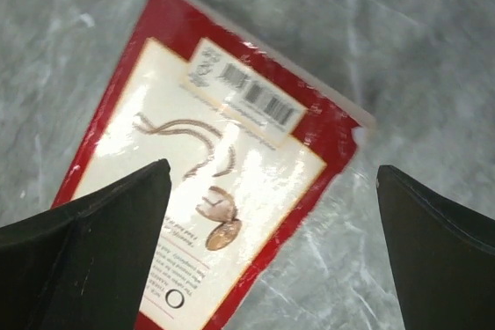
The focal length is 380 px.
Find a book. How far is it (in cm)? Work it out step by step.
Position in the image: (210, 106)
Edges: (94, 116), (282, 243)
Size in the image = √((282 − 94)² + (243 − 116)²) = 227 px
Physical size ≈ 12.4 cm
Distance from the camera = focal length × physical size ÷ size in the image = 380 × 12.4 ÷ 227 = 20.8 cm
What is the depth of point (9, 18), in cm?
21.6
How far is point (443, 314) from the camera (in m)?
0.085
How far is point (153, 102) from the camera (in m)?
0.200
